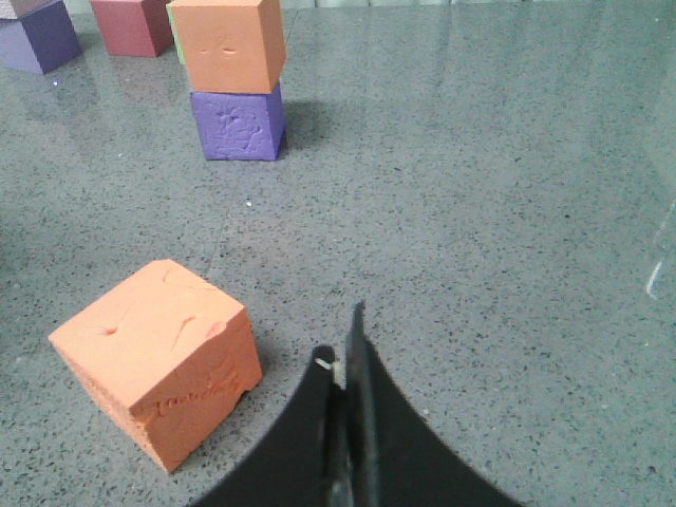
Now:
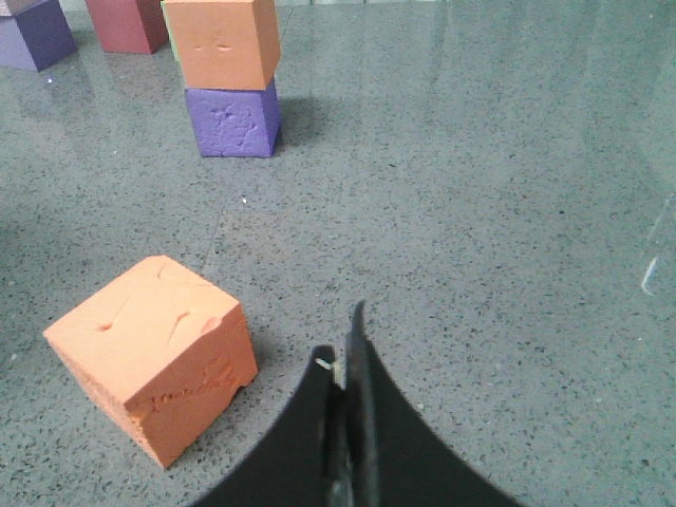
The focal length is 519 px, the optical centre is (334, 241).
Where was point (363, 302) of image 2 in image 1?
[365, 303]
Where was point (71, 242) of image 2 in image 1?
[76, 245]
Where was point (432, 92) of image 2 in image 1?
[437, 95]
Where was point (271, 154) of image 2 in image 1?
[276, 157]
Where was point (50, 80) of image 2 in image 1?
[55, 83]
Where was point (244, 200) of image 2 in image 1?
[249, 203]
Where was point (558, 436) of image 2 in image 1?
[564, 443]
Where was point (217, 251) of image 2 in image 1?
[221, 255]
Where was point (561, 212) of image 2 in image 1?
[567, 217]
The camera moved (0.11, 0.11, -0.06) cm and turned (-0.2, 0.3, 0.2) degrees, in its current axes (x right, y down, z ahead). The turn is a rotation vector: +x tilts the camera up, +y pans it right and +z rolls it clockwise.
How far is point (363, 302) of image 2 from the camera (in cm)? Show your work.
In image 1: (365, 303)
Lens distortion: small
With the camera's turn undone = (365, 303) rotated by (0.2, -0.3, -0.2) degrees = (362, 301)
Shift in x = 362 - 363 = -1 px, too small to triangulate
Depth ≈ 30.9 cm
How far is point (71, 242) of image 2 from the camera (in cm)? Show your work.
In image 1: (76, 245)
Lens distortion: small
With the camera's turn undone = (76, 245) rotated by (0.2, -0.3, -0.2) degrees = (73, 244)
Shift in x = 73 - 71 = 2 px, too small to triangulate
Depth ≈ 36.1 cm
